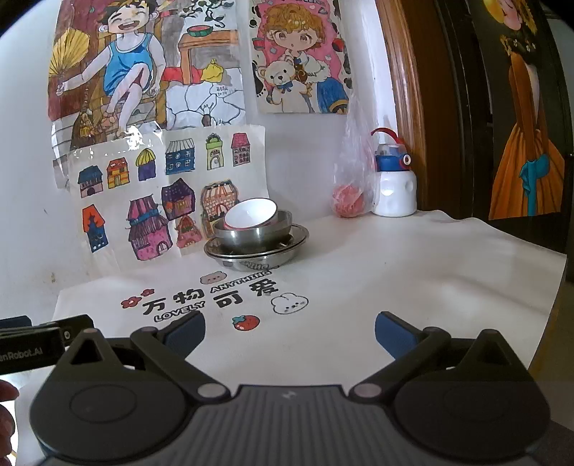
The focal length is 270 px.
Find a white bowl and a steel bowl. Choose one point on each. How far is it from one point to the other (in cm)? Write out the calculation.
White bowl: pixel (252, 212), depth ≈ 41.8 cm
Steel bowl: pixel (258, 240), depth ≈ 36.9 cm
Offset in the image plane ≈ 4.8 cm
Depth offset = 41.8 - 36.9 = 4.9 cm
Distance = sqrt(offset in the image plane^2 + depth offset^2) = sqrt(4.8^2 + 4.9^2) = 6.9 cm
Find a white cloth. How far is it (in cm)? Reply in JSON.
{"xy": [463, 277], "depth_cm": 27.9}
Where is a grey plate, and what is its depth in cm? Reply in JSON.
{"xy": [222, 253], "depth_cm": 38.0}
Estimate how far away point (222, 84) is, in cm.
40.9
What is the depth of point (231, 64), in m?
0.405
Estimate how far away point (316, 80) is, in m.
0.501
